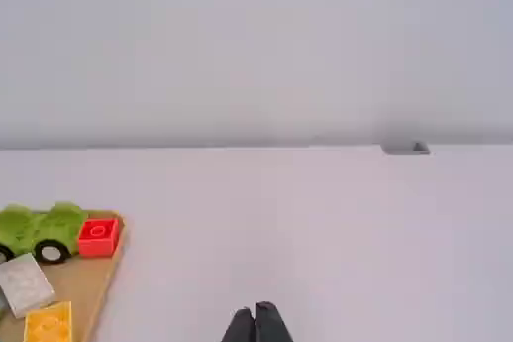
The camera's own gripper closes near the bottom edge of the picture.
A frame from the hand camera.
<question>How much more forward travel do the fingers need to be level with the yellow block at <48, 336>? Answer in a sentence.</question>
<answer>Ignoring sideways offset, the yellow block at <48, 336> is ahead of the fingertips along the gripper's axis by 13 centimeters.</answer>
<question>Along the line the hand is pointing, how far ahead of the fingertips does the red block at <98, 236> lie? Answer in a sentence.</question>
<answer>The along-axis distance from the fingertips to the red block at <98, 236> works out to 24 centimeters.</answer>
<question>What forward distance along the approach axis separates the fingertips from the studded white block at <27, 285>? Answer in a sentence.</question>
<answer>Moving straight along its axis, the tool tip reaches the level of the studded white block at <27, 285> after 18 centimeters.</answer>
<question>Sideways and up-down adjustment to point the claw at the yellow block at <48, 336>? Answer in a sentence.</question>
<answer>For the TCP to aim directly at the yellow block at <48, 336>, the required in-plane correction is 15 centimeters to the left and 14 centimeters down.</answer>
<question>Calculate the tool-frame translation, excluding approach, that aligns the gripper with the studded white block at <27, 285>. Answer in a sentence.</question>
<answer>The gripper should go 19 centimeters to the left and 14 centimeters down.</answer>
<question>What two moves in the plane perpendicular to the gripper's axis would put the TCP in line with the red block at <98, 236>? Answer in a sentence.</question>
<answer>The gripper should go 15 centimeters to the left and 13 centimeters down.</answer>
